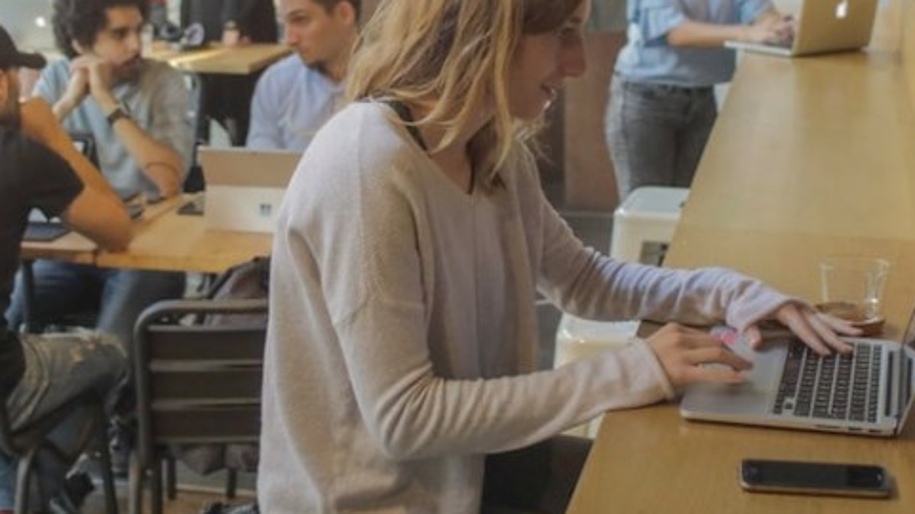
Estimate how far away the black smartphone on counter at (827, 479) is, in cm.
197.9
